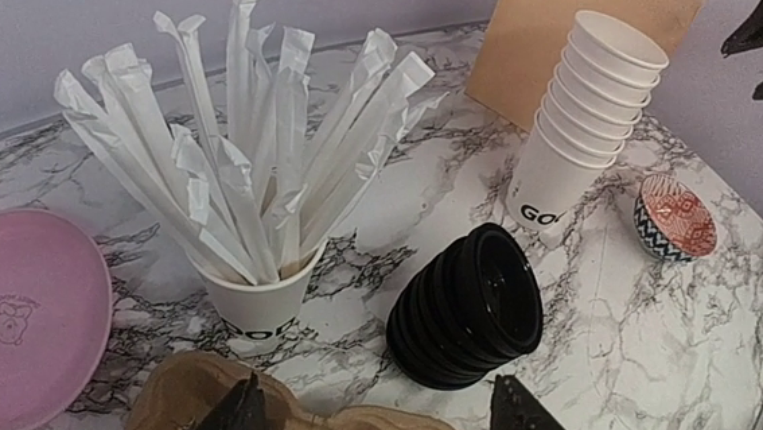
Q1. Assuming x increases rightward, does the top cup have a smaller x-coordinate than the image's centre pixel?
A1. No

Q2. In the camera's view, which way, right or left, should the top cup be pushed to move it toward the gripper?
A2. Left

